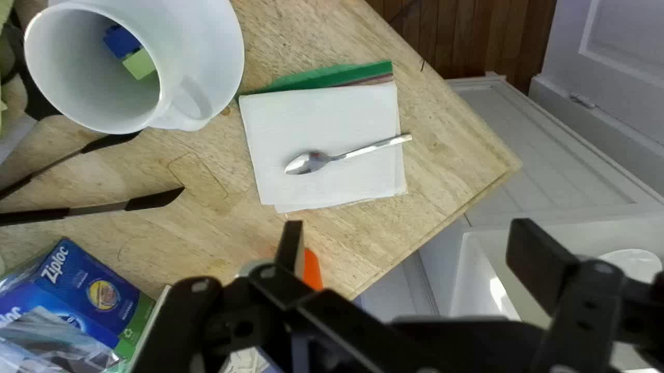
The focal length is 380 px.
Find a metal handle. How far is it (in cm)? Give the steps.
Location: (390, 141)
Endpoints: (334, 158), (411, 135)
Size in pixels = √((411 - 334)² + (158 - 135)²) = 80 px
Physical size ≈ 9.2 cm
Depth = focal length × physical size / size in pixels = 380 × 9.2 / 80 = 43.7 cm
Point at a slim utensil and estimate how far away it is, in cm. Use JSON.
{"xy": [309, 161], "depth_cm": 43.6}
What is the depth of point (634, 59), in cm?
94.9
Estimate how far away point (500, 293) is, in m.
0.560
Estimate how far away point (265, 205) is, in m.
0.483
